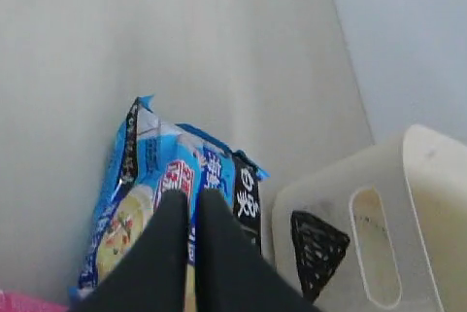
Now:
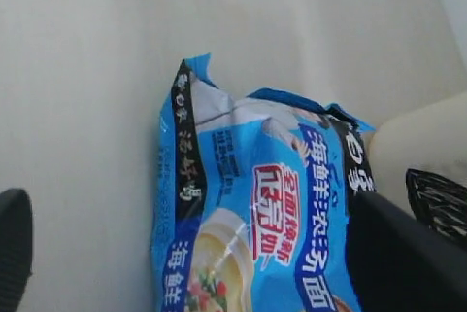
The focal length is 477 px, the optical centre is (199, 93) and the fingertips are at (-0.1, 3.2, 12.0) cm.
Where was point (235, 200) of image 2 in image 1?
[152, 181]
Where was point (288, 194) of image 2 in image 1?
[184, 181]
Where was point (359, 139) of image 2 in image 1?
[253, 176]
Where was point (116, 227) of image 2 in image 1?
[76, 193]
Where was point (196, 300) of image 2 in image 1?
[113, 228]
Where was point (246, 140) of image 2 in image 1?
[165, 146]
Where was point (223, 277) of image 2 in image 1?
[132, 219]
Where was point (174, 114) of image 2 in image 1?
[126, 130]
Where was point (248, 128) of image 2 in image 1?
[167, 139]
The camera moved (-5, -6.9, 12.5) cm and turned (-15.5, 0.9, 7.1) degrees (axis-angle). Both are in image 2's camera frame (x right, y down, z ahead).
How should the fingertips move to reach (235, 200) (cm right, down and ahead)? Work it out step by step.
In image 1: (152, 181)
Lens distortion: small
Corrected for the turn = (152, 181) rotated by (15.5, -0.9, -7.1) degrees = (148, 57)
Shift in y = 57 - 200 = -143 px
Pixels from centre = 57 - 93 = -36 px
Depth = (focal length · move down - pixels from centre · move ahead) / shift = (477 · (-6.9) - (-36) · 12.5) / (-143) = (-3291.3 - (-450)) / (-143) = -2841.3 / (-143) = 19.9 cm
Right of the camera = (x - centre x) · depth / focal length = (235 - 199) · 19.9 / 477 = 1.5 cm
Down from the camera = (y - centre y) · depth / focal length = (200 - 93) · 19.9 / 477 = 4.5 cm
From the fingertips = (right, down, depth) - fingertips = (1.5, 4.5, 19.9) - (-0.1, 3.2, 12.0) = (1.6, 1.3, 7.9) cm
Between the fingers? no
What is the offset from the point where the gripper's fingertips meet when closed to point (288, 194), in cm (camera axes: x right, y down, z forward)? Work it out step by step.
In image 1: (184, 181)
Lens distortion: small
Corrected for the turn = (184, 181) rotated by (15.5, -0.9, -7.1) degrees = (180, 53)
Shift in y = 53 - 194 = -141 px
Pixels from centre = 53 - 93 = -40 px
Depth = (focal length · move down - pixels from centre · move ahead) / shift = (477 · (-6.9) - (-40) · 12.5) / (-141) = (-3291.3 - (-500)) / (-141) = -2791.3 / (-141) = 19.8 cm
Right of the camera = (x - centre x) · depth / focal length = (288 - 199) · 19.8 / 477 = 3.7 cm
Down from the camera = (y - centre y) · depth / focal length = (194 - 93) · 19.8 / 477 = 4.2 cm
From the fingertips = (right, down, depth) - fingertips = (3.7, 4.2, 19.8) - (-0.1, 3.2, 12.0) = (3.8, 1.0, 7.8) cm
Between the fingers? no
